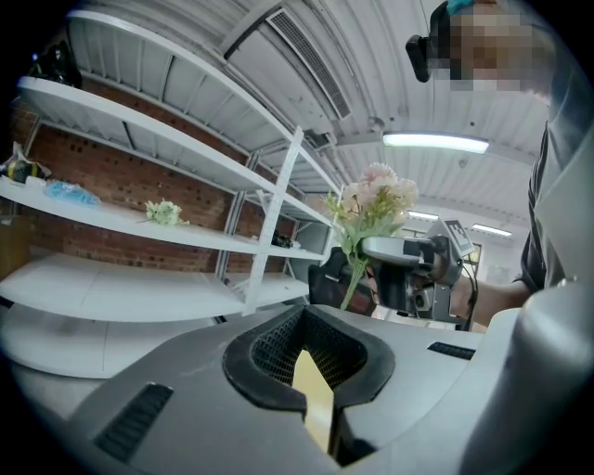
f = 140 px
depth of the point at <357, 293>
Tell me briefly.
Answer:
The depth of the point at <357, 293> is 2.3 ft.
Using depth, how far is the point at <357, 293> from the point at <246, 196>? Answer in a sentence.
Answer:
A string stretched from the point at <357, 293> to the point at <246, 196> would measure 4.3 ft.
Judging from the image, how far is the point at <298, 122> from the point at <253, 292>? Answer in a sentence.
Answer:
The point at <298, 122> and the point at <253, 292> are 6.5 ft apart.
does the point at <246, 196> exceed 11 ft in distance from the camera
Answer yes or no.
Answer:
No.
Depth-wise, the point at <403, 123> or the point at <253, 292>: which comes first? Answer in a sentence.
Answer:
Between the point at <253, 292> and the point at <403, 123>, the nearer to the camera turns out to be the point at <253, 292>.
